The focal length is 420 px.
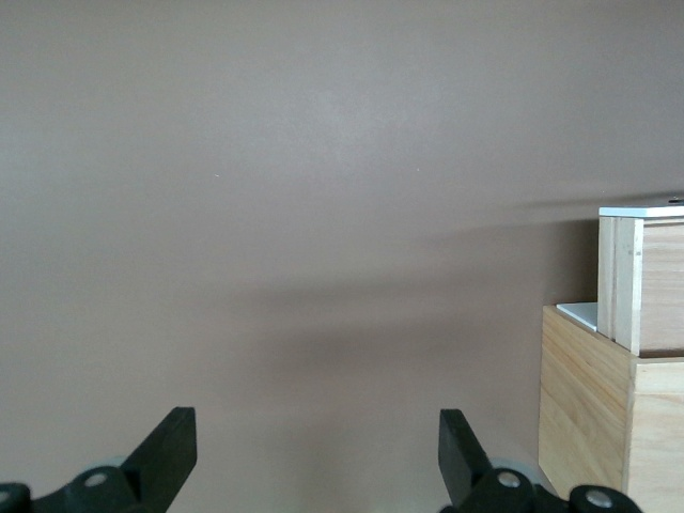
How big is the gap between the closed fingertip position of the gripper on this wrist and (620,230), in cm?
40.5

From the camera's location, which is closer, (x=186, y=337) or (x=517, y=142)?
(x=517, y=142)

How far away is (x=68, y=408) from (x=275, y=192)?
46.3cm

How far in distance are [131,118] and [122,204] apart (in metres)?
0.12

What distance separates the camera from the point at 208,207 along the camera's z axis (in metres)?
0.57

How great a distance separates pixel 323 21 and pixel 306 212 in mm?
245

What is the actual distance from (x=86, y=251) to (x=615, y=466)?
708mm

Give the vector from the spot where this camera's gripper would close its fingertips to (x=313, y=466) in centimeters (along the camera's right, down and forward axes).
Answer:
(-3.9, 25.5, 47.2)

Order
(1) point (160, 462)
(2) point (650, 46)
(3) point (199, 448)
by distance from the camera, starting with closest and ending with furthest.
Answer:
(1) point (160, 462)
(2) point (650, 46)
(3) point (199, 448)

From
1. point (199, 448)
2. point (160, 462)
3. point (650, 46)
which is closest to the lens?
point (160, 462)

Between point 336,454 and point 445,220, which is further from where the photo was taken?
point 336,454

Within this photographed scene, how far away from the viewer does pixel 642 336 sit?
1.370 feet

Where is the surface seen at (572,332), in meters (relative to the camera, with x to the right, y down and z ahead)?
(0.286, 0.090, 0.518)

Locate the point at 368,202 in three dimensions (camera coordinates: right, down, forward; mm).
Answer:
(31, -80, 565)

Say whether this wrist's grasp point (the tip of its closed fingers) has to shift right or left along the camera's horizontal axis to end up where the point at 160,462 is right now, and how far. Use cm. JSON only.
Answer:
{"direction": "left", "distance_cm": 4.5}

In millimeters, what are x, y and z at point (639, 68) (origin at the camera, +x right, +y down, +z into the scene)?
(378, -247, 528)

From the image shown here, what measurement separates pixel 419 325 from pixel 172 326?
14.12 inches

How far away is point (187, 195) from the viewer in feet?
1.87

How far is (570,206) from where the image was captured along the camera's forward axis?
0.56m

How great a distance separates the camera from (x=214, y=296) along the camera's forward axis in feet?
1.95

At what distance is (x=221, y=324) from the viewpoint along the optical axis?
0.60 metres

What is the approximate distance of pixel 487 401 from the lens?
2.002 ft

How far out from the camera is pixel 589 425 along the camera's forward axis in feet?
1.56

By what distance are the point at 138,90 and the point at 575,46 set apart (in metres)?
0.57

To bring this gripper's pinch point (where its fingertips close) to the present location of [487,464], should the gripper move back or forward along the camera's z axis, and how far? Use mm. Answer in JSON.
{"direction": "back", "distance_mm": 48}

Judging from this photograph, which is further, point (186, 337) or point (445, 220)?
point (186, 337)

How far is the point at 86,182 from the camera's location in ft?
1.87
